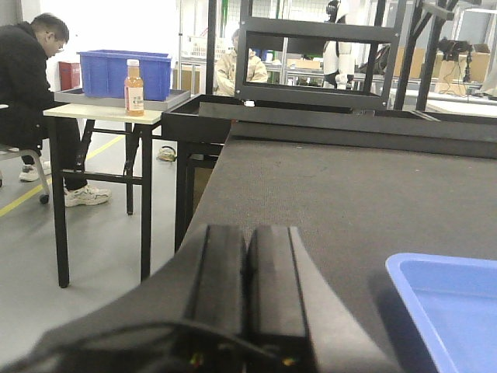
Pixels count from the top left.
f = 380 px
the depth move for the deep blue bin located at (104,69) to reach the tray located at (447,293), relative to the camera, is closer
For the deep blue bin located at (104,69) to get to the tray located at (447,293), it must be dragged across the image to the right.
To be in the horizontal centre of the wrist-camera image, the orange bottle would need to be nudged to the right.
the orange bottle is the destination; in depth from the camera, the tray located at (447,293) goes farther
